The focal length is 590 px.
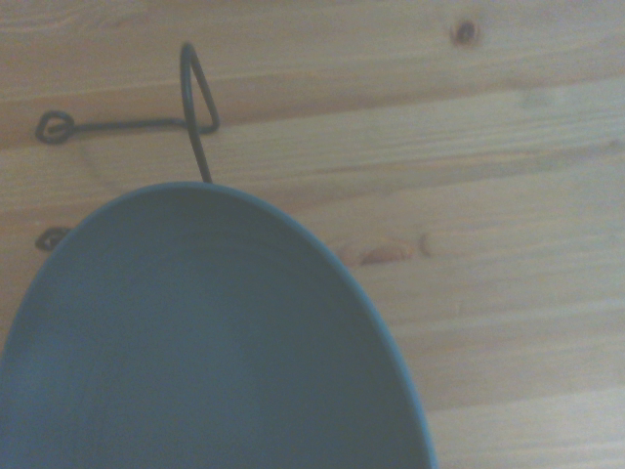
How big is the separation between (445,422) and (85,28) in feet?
1.179

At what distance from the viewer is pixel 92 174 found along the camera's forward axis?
1.292ft

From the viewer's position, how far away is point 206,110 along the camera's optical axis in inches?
16.03

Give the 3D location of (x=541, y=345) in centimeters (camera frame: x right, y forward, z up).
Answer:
(14.5, 37.3, -6.5)

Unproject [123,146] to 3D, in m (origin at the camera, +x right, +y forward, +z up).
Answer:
(-0.125, 0.400, 0.064)

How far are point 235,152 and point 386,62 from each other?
0.411 ft

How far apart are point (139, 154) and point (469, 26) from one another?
250mm

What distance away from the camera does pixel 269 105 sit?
409mm

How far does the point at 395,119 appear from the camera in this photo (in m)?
0.409

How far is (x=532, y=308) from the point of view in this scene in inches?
14.90

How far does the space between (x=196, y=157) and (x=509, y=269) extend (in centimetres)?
21.7

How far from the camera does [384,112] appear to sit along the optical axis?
41.0 cm

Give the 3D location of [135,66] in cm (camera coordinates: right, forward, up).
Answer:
(-12.1, 41.4, 12.2)

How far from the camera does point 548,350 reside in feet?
1.220

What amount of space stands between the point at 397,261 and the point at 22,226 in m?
0.243

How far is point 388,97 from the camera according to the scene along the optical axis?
1.355 feet

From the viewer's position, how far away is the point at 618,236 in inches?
15.44

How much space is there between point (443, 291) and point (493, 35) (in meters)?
0.191
